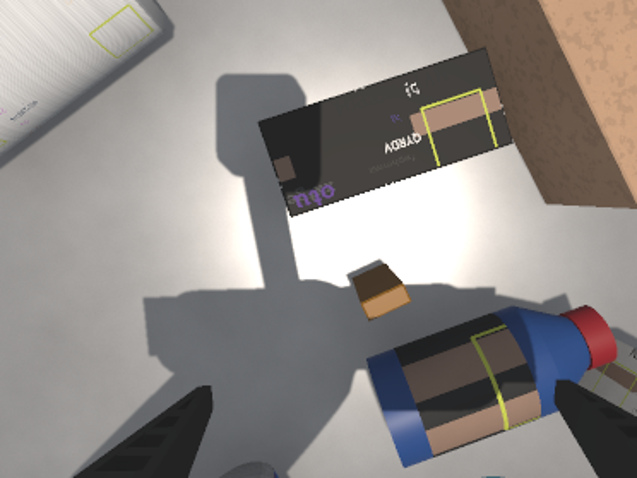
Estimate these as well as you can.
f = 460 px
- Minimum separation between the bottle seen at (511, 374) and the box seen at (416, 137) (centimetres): 8.0
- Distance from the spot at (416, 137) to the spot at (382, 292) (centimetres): 6.8
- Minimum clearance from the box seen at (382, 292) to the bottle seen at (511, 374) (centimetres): 2.8
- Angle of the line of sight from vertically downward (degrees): 6
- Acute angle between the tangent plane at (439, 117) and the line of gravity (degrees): 90
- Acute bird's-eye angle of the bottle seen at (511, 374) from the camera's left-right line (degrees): 20
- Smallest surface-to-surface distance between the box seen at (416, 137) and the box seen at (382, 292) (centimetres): 4.2
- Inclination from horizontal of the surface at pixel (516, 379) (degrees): 13
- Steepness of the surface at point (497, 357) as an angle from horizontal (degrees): 38
